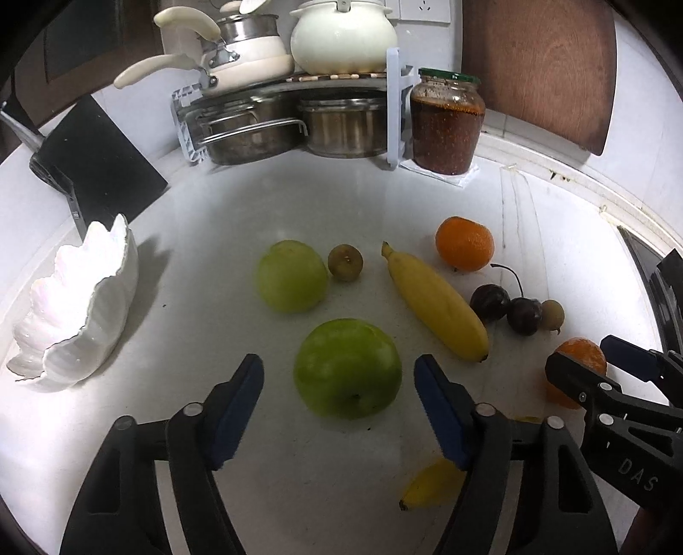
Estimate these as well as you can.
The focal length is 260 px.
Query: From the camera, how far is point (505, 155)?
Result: 34.3cm
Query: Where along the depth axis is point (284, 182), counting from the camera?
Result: 31.8cm
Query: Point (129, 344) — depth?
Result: 16.5cm
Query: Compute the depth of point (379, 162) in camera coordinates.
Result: 34.6cm
